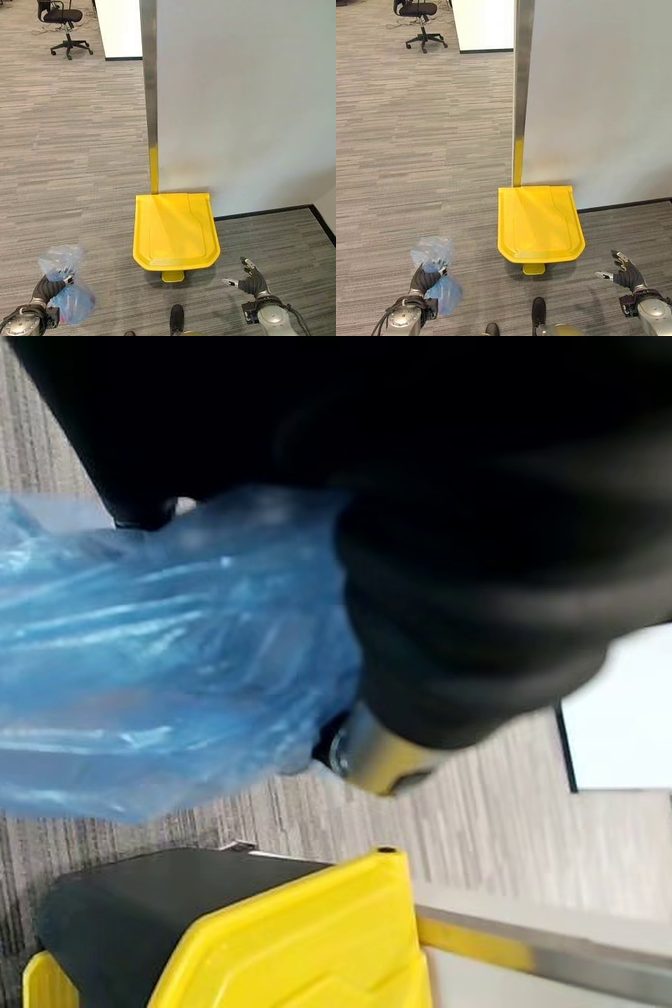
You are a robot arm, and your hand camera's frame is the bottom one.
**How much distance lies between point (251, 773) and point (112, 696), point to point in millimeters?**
35

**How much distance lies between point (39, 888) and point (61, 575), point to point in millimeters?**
646

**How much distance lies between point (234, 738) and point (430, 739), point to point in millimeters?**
43

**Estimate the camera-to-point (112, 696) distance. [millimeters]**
91

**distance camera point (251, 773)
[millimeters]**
98

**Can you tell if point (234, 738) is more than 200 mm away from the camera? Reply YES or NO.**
NO

